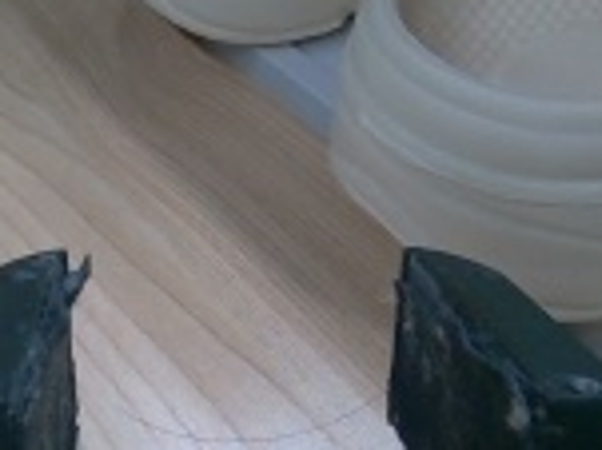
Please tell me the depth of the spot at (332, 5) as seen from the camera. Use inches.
about 9.7 inches

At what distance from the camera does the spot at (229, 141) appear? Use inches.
about 9.6 inches

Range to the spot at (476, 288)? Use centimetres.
about 9.7 centimetres

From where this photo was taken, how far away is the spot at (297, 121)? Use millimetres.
about 249 millimetres

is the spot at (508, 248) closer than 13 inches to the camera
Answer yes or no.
yes

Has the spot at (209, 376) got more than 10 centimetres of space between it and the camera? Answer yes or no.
yes

